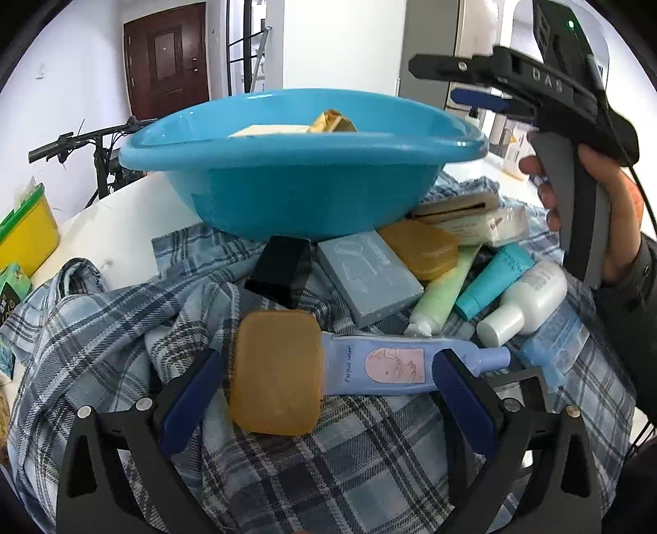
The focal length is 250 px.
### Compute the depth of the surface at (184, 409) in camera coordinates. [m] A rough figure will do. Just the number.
0.07

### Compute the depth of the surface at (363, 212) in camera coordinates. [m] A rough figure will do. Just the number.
0.16

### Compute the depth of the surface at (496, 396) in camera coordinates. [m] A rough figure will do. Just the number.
0.06

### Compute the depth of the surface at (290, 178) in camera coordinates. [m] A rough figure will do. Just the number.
0.12

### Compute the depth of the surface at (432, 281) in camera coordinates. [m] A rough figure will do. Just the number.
0.16

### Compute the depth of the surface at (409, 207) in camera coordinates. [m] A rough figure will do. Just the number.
0.18

